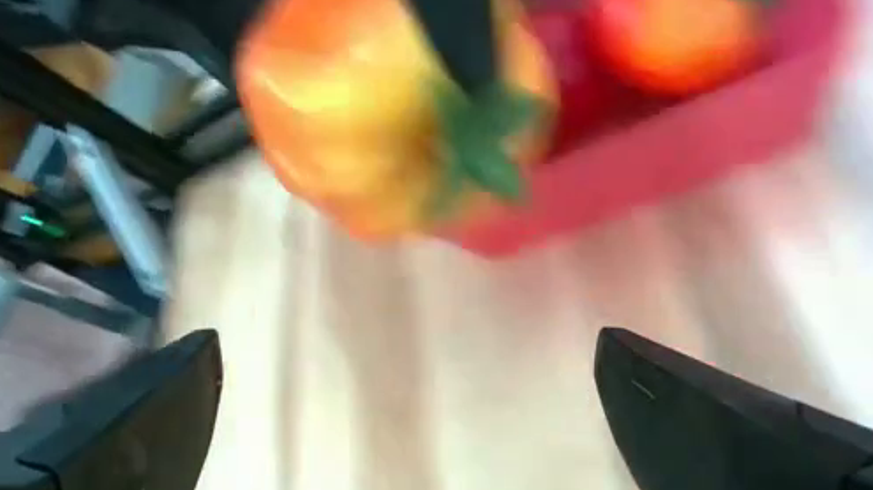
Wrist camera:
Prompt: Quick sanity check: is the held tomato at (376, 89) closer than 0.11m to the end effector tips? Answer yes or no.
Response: Yes.

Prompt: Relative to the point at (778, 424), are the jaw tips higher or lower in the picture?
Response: Higher.

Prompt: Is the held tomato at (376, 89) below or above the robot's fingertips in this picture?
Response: Above.

